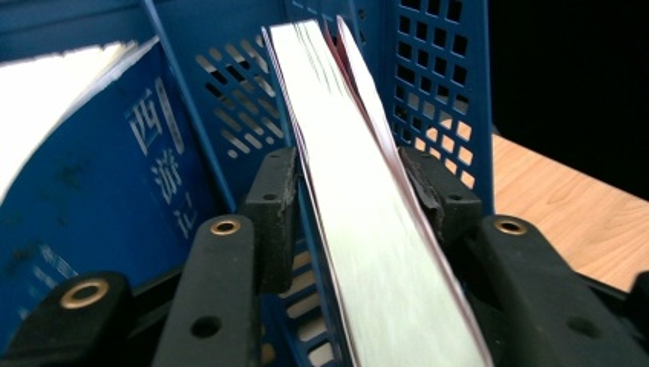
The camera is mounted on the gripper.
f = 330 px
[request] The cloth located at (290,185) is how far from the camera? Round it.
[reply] no cloth visible
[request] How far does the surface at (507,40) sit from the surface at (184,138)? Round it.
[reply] approx. 118 cm
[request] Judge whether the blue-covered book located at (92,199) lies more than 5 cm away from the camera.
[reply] yes
